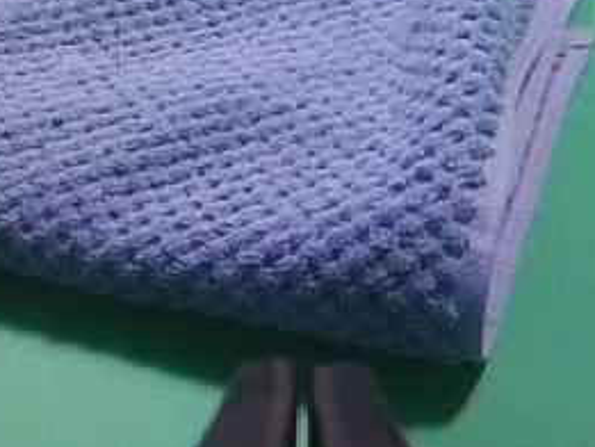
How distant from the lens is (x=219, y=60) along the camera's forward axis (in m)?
0.37

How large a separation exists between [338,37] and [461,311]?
0.409 feet

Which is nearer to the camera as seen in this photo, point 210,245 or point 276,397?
point 276,397

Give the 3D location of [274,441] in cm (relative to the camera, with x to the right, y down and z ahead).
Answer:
(-0.2, 1.9, 10.1)

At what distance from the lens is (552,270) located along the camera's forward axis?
32.4cm

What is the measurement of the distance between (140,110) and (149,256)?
2.26 inches

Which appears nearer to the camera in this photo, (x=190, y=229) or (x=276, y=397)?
(x=276, y=397)

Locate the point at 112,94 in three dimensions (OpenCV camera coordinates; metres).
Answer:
(-0.059, -0.041, 0.355)

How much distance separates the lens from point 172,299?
1.018 ft

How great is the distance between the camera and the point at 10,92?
1.192 feet

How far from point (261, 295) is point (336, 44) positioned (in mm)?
107

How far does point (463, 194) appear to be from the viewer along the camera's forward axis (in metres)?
0.29

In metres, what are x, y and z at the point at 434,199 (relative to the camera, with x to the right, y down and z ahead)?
(0.035, -0.006, 0.291)

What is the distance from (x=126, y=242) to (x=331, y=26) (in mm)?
113

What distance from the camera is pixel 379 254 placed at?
28.7 centimetres

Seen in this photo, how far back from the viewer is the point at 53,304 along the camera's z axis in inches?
13.00

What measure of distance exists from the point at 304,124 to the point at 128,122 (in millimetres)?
54

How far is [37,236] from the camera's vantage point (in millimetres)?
321

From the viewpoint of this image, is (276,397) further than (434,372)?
No

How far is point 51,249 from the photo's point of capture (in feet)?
1.05

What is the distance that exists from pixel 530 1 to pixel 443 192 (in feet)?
0.45
